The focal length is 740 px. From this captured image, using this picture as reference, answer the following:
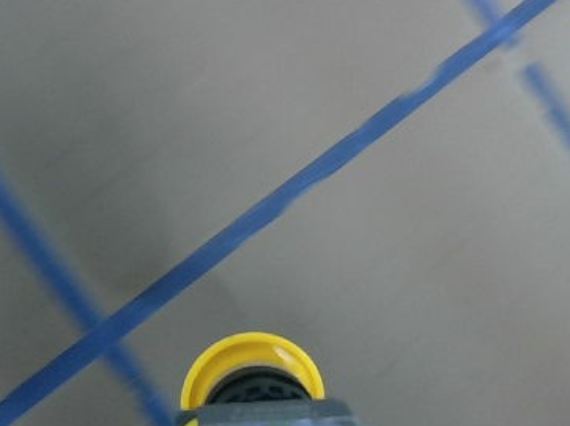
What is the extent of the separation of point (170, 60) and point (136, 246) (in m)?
0.07

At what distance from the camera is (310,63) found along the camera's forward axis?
30.3 cm

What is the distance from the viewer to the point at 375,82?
1.013 feet

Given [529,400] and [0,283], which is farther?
[529,400]

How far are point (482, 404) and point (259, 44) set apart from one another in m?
0.18

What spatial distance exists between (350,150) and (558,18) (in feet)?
0.36

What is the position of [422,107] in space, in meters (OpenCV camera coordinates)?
(0.057, -0.044, 0.313)

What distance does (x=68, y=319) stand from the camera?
0.28m

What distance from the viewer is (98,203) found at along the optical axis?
28.2cm

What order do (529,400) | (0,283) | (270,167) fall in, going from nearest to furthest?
1. (0,283)
2. (270,167)
3. (529,400)

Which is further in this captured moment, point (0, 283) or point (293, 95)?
point (293, 95)

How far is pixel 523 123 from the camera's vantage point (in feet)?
1.06

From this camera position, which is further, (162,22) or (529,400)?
(529,400)

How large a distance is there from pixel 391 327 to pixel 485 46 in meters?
0.12

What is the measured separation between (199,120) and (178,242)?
50mm

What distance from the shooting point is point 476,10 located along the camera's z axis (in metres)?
0.32

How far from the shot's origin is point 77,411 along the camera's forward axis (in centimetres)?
27.8

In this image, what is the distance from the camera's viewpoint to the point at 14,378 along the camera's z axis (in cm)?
27.4

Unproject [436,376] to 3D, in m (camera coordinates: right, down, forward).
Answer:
(0.063, 0.068, 0.310)

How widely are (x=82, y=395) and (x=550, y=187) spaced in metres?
0.21

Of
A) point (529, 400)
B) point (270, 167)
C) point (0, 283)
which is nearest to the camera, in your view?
point (0, 283)

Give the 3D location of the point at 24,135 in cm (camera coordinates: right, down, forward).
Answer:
(-10.0, -3.0, 27.7)

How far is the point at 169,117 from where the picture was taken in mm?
290
